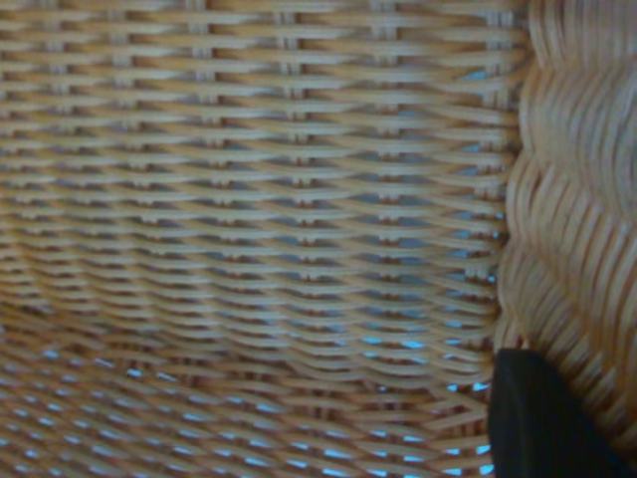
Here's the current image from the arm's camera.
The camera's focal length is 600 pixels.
nearest to cam (the spot at (392, 440)|the spot at (518, 425)): the spot at (518, 425)
the spot at (518, 437) distance to camera: 3.9 inches
nearest to cam (the spot at (375, 360)|the spot at (579, 391)): the spot at (579, 391)
point-to-point distance the spot at (518, 425)–the spot at (435, 370): 3.0 inches
